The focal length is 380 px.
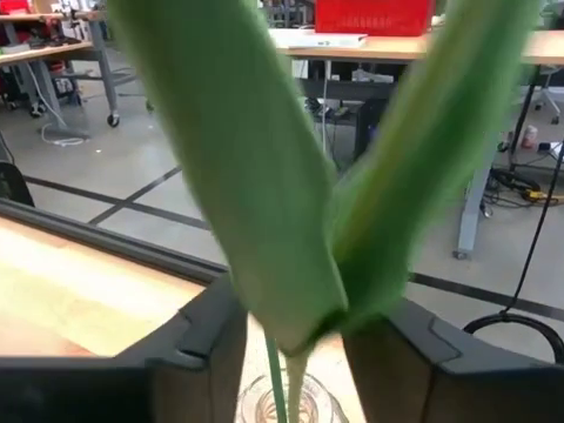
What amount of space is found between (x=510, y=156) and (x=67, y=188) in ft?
9.40

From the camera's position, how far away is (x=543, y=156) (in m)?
2.48

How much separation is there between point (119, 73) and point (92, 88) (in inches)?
31.11

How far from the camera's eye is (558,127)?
303.2 cm

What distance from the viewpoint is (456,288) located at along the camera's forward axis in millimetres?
1627

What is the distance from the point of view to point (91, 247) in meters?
0.45

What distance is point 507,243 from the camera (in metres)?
1.90

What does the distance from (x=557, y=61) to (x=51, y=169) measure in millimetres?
2945

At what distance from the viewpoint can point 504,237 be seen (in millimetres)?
1938

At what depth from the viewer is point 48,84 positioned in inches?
124.67

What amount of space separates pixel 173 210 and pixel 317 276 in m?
2.18

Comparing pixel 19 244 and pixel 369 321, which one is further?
pixel 19 244

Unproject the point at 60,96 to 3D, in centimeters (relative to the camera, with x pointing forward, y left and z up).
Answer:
(388.5, 236.4, 122.3)

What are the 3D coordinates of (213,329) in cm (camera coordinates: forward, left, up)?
(6.6, 1.2, -2.1)

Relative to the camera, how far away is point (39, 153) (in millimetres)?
2933

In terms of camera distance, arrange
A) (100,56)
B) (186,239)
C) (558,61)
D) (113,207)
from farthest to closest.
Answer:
(100,56) → (113,207) → (186,239) → (558,61)

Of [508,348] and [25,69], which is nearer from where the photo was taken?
[508,348]
